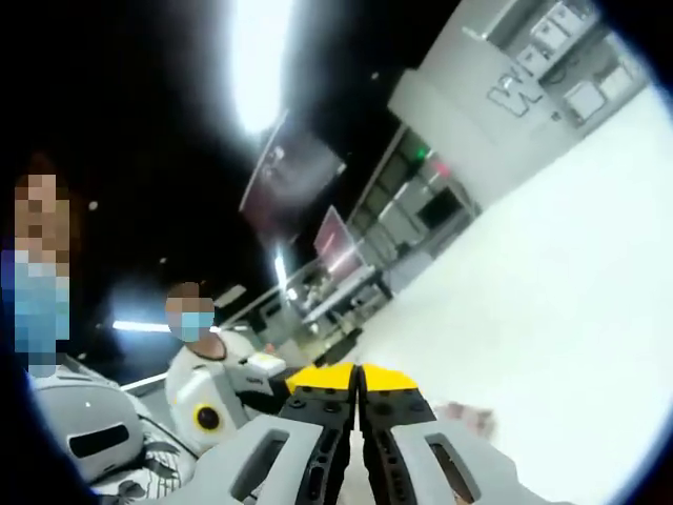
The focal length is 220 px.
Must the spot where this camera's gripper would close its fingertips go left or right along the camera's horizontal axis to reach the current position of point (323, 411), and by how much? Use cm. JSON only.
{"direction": "left", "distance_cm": 2.0}

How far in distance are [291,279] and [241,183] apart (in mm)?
2700

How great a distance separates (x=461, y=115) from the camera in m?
2.035

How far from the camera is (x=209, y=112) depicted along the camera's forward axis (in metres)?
1.398

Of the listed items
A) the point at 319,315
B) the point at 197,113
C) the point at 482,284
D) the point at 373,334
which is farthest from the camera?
the point at 197,113

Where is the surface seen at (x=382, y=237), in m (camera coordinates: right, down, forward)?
(0.684, -0.539, 4.830)

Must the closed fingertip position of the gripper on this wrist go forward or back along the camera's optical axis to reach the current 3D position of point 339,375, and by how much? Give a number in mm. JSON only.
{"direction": "back", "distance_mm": 37}

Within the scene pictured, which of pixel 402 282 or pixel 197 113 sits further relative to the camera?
pixel 402 282

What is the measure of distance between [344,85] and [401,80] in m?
0.876

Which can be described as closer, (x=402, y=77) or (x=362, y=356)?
(x=362, y=356)

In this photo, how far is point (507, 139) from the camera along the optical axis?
1798 mm

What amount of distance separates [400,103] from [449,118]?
2.549 ft

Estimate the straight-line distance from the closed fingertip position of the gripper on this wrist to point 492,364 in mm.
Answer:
122

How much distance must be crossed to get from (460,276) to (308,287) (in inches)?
179.81

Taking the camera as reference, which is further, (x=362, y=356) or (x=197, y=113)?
(x=197, y=113)

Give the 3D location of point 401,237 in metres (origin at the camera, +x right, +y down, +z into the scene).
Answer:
(1.032, -0.508, 4.495)

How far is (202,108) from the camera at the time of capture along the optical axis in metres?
1.312

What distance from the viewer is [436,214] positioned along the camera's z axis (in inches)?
126.27

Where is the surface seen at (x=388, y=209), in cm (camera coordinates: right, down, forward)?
(76.2, -105.4, 439.7)

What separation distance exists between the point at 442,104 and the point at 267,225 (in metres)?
2.636

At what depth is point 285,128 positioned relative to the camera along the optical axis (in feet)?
2.280

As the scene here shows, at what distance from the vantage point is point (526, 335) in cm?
14.7

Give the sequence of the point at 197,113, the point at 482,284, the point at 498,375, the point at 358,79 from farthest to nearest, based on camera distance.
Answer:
the point at 358,79 > the point at 197,113 > the point at 482,284 > the point at 498,375

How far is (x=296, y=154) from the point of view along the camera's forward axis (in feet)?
2.345

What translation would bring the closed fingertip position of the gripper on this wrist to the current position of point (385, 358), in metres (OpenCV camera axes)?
(0.046, 0.103, 0.215)

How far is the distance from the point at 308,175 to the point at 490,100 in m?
2.541

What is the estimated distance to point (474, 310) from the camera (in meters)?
0.272
